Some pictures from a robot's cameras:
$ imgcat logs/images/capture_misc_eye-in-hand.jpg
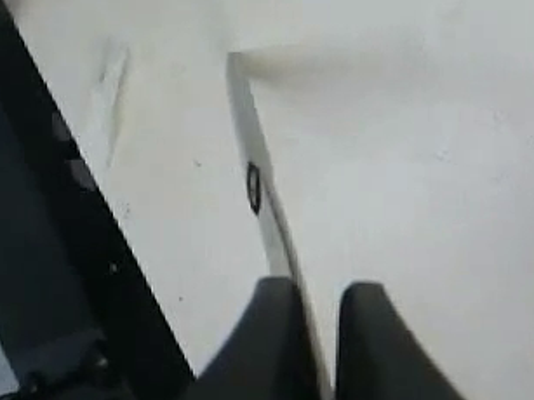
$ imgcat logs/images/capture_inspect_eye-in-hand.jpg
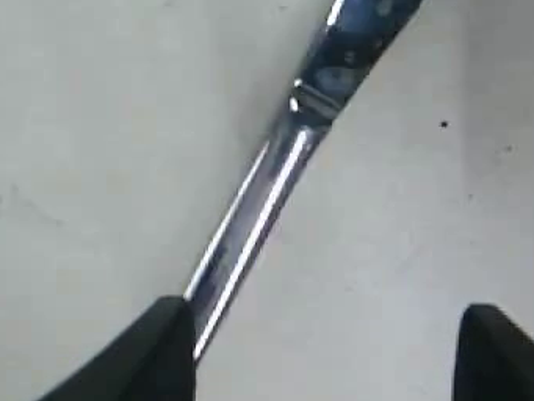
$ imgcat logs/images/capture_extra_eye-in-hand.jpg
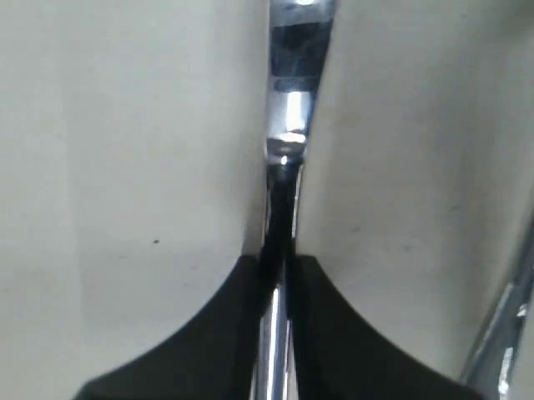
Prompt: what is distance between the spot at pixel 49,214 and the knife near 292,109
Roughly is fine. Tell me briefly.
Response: Close to 80 mm.

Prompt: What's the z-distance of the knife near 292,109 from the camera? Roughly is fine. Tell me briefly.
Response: I'd estimate 100 mm.

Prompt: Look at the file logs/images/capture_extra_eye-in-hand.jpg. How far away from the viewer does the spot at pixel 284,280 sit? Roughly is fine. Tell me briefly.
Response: 116 mm, roughly.

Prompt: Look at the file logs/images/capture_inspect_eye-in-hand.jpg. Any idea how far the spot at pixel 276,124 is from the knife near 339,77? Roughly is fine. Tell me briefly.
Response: Just about 17 mm.

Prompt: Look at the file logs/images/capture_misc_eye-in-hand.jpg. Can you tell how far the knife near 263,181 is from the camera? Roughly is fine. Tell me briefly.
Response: 269 mm.

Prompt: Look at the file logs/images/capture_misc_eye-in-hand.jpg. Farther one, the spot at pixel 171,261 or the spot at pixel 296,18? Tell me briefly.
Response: The spot at pixel 171,261 is the farther one.

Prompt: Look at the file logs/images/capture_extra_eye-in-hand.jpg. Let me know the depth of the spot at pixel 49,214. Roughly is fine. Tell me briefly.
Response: Close to 125 mm.

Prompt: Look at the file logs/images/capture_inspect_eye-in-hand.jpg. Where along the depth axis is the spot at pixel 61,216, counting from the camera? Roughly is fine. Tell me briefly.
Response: The depth is 182 mm.

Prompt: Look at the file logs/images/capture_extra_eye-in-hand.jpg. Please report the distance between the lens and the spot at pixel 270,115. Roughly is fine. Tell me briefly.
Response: I'd say 101 mm.

